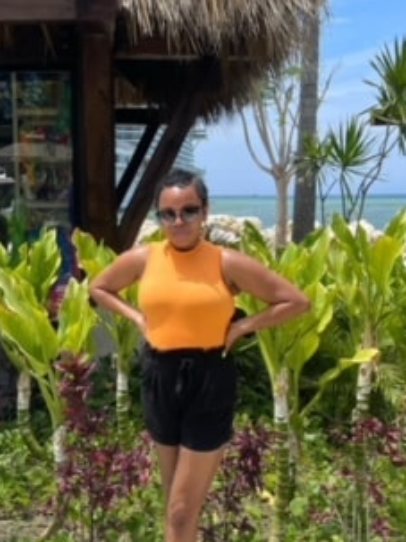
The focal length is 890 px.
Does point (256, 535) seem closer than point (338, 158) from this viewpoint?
Yes

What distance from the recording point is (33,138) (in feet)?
20.7

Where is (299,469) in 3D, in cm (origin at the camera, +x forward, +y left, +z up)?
(406, -44, -91)

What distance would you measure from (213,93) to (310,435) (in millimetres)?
4393

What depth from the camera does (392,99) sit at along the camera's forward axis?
8.64 meters

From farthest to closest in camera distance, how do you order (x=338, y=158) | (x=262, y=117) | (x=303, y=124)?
(x=262, y=117) > (x=303, y=124) > (x=338, y=158)

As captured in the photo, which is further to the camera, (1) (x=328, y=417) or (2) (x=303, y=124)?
(2) (x=303, y=124)

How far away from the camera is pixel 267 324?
2.70 metres

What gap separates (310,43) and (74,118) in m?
1.76

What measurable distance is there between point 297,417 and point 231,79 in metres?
4.54

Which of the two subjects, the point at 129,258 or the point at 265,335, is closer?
the point at 129,258

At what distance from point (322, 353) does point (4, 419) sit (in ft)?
5.75

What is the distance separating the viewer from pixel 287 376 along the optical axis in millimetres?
3609

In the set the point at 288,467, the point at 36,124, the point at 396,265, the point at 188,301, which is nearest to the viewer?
the point at 188,301

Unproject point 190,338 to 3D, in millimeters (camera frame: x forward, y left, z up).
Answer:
(2576, 36, -197)

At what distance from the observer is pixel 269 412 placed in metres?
4.65

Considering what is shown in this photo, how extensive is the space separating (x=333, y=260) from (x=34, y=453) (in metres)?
1.65

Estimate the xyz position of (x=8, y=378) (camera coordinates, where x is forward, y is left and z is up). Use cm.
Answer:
(525, 117, -64)

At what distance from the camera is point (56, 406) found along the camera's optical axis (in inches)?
142

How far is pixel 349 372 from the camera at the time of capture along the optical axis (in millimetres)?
4295

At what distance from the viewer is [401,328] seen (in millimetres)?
4144

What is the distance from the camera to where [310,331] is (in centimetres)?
356

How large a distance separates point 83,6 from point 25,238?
6.31 feet
